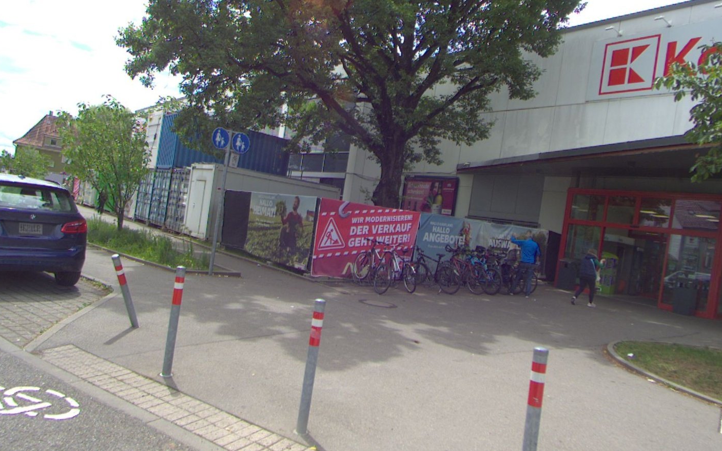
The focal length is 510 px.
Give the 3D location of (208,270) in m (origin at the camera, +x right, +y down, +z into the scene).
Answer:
(-3.30, 0.92, 10.77)

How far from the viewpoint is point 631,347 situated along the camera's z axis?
29.6ft

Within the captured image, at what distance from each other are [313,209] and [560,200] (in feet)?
42.0

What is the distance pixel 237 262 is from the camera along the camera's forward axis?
14.2 m

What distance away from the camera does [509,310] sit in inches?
466

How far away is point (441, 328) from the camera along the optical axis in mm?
8481

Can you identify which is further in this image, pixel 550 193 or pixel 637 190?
pixel 550 193

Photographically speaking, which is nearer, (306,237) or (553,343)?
(553,343)

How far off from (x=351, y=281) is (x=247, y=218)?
14.9 ft

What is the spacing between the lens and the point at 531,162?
20313 millimetres

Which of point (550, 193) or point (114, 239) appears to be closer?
point (114, 239)

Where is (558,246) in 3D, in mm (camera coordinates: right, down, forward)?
(7571, 774, 19971)

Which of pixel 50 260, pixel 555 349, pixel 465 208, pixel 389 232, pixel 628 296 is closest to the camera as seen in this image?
pixel 50 260

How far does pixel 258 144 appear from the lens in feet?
82.8

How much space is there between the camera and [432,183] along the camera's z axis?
26.9m

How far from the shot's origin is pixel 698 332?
12.2m

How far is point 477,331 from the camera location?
8674 millimetres

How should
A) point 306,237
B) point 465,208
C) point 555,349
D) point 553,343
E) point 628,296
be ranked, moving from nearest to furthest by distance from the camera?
point 555,349, point 553,343, point 306,237, point 628,296, point 465,208

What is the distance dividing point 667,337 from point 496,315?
352cm

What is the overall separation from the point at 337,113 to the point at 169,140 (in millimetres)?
9480

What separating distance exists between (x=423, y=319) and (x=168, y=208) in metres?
16.9

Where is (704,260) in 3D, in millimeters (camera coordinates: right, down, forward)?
(10307, 1017, 15846)

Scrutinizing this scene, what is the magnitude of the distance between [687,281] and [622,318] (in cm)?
410
